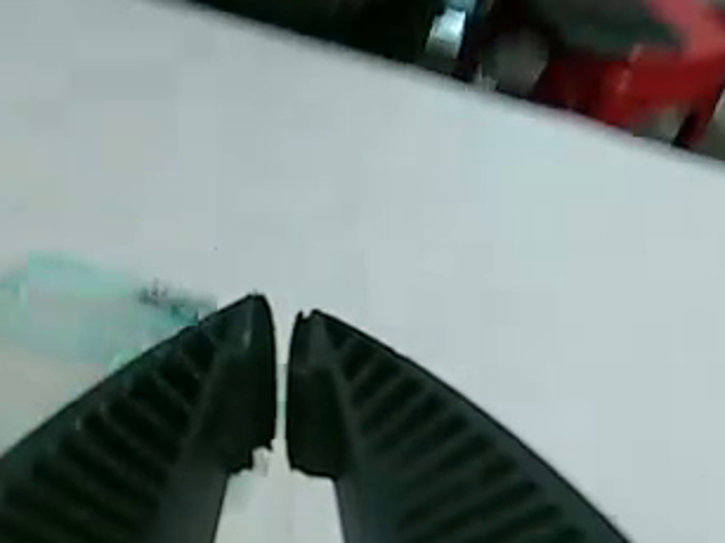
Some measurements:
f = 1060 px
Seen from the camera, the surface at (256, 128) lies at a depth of 0.505 m.
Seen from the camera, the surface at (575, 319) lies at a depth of 0.483 m.
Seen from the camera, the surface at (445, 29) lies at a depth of 0.835 m.
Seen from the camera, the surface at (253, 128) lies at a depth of 0.505 m.
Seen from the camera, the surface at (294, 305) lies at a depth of 0.440 m.
